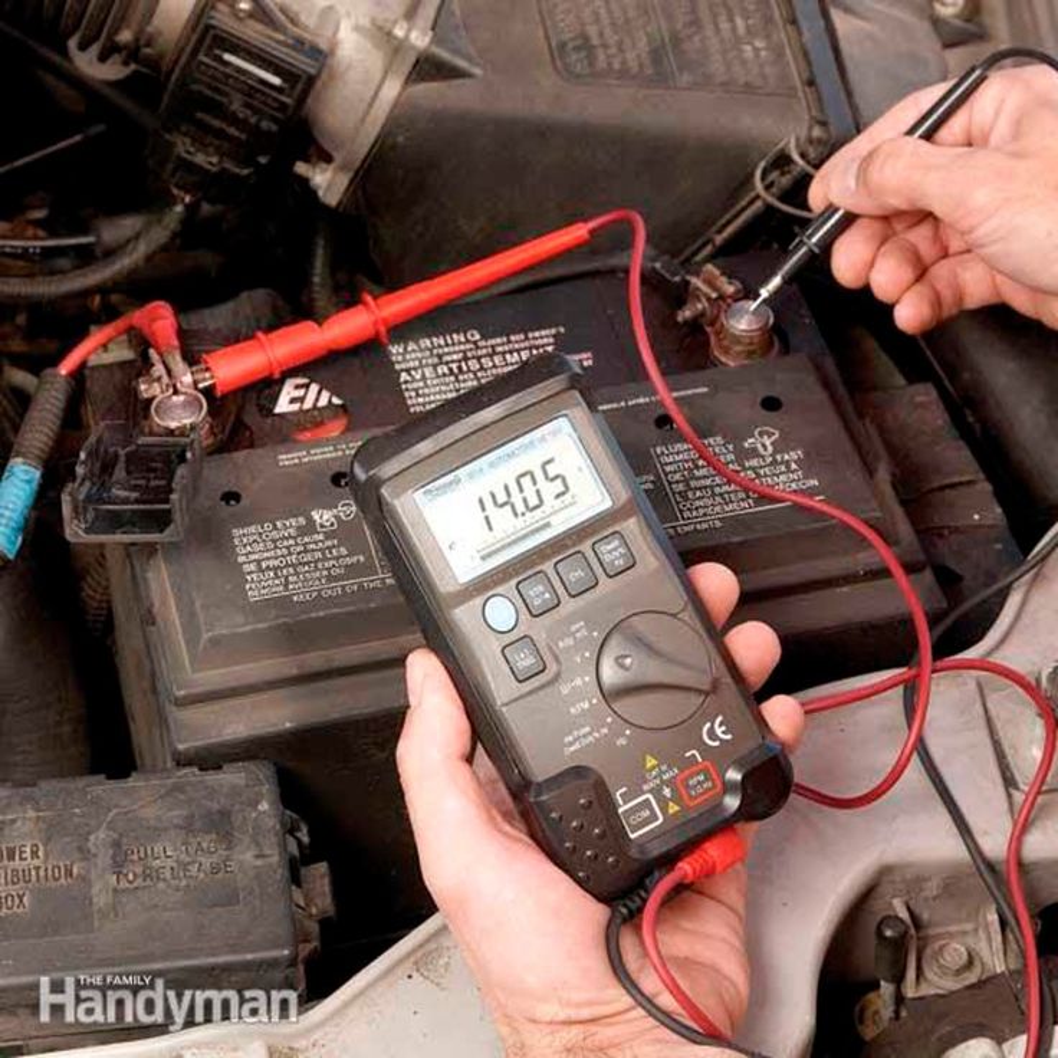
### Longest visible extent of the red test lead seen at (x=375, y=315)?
about 151 mm

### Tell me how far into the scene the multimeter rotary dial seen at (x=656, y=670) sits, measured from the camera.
about 815 mm

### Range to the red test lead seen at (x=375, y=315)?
about 946 mm

